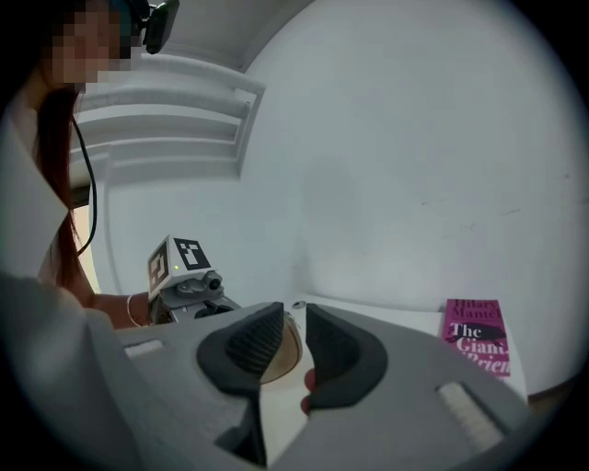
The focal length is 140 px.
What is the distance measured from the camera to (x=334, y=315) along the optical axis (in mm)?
83

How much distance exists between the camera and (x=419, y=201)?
31.4 centimetres

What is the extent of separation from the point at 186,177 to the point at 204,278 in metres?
0.980

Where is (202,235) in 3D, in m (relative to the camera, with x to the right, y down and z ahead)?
(-0.606, 0.013, 0.827)

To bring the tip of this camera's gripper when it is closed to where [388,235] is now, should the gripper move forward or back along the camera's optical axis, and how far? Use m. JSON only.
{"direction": "forward", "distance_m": 0.286}

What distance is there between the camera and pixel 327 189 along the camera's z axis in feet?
1.724

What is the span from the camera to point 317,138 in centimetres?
50.2

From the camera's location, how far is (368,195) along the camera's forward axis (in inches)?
16.51

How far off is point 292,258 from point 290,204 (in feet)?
0.941

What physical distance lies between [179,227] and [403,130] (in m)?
1.169

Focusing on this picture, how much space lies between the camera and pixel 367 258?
1.493 feet

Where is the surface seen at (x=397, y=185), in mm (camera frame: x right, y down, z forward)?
(307, -146, 350)

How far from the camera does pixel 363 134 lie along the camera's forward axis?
37.9cm

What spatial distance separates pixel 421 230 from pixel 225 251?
1041 millimetres

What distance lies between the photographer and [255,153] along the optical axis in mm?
829

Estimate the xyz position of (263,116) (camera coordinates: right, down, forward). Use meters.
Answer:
(-0.192, -0.738, 0.709)

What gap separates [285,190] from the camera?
689 mm

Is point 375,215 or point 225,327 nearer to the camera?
point 225,327

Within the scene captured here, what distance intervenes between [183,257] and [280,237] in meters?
0.634

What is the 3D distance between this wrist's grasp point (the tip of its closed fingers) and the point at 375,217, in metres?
0.425

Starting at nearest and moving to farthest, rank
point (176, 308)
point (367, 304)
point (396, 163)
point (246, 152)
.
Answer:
point (176, 308) → point (396, 163) → point (367, 304) → point (246, 152)

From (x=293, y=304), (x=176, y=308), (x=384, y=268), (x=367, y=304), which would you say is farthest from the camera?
(x=293, y=304)

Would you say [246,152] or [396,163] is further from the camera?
[246,152]

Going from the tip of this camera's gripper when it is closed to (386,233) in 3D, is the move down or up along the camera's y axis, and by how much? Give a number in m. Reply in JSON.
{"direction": "up", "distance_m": 0.056}

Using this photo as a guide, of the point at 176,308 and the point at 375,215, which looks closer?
the point at 176,308

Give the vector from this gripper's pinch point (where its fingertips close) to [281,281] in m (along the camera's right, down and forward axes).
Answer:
(-0.078, 0.253, 0.753)

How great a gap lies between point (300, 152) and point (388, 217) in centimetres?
45.9
